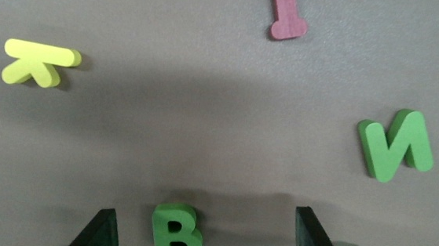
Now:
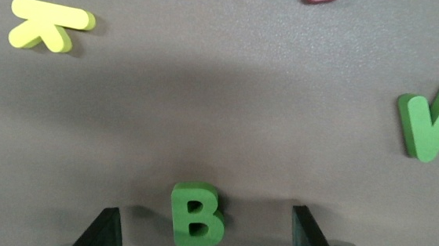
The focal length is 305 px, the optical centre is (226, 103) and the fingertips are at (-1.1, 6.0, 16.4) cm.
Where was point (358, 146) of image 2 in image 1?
[324, 167]
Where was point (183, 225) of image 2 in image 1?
[164, 243]
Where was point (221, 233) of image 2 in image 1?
out of view
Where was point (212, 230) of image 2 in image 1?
out of view
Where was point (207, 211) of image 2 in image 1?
[185, 231]
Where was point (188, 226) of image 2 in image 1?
[168, 244]
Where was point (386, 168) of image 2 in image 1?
[350, 188]
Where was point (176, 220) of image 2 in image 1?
[157, 239]
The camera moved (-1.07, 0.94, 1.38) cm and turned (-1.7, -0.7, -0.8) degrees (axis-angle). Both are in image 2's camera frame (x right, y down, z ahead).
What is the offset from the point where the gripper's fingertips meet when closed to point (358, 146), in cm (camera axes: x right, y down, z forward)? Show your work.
Same point in image 1: (324, 167)
Lens distortion: small
With the camera's turn undone = (324, 167) rotated by (1.7, 0.7, 0.8) degrees = (327, 159)
Shift in x = 327 - 358 = -31 px
Pixels from centre = 327 - 226 = 101 px
Depth = (focal length * move right - pixels from centre * move ahead) / shift = (305 * (-1.07) - 101 * 1.38) / (-31) = (-326.35 - 139.38) / (-31) = -465.73 / (-31) = 15.0 cm
Right of the camera = (x - centre x) * depth / focal length = (358 - 226) * 15.0 / 305 = 6.5 cm
Down from the camera = (y - centre y) * depth / focal length = (146 - 103) * 15.0 / 305 = 2.1 cm
Offset = (right, down, depth) - fingertips = (6.5, 2.1, 15.0) - (-1.1, 6.0, 16.4) = (7.6, -3.9, -1.4) cm
Would closing now pinch that exact spot? no
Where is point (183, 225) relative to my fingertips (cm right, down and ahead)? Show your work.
Same point in image 1: (164, 243)
Lens distortion: small
With the camera's turn undone = (164, 243) rotated by (1.7, 0.7, 0.8) degrees = (167, 231)
Shift in x = 167 - 183 = -16 px
Pixels from centre = 167 - 226 = -59 px
Depth = (focal length * move right - pixels from centre * move ahead) / shift = (305 * (-1.07) - (-59) * 1.38) / (-16) = (-326.35 - (-81.42)) / (-16) = -244.93 / (-16) = 15.3 cm
Right of the camera = (x - centre x) * depth / focal length = (183 - 226) * 15.3 / 305 = -2.2 cm
Down from the camera = (y - centre y) * depth / focal length = (225 - 103) * 15.3 / 305 = 6.1 cm
Offset = (right, down, depth) - fingertips = (-2.2, 6.1, 15.3) - (-1.1, 6.0, 16.4) = (-1.1, 0.1, -1.1) cm
Would closing now pinch that exact spot? yes
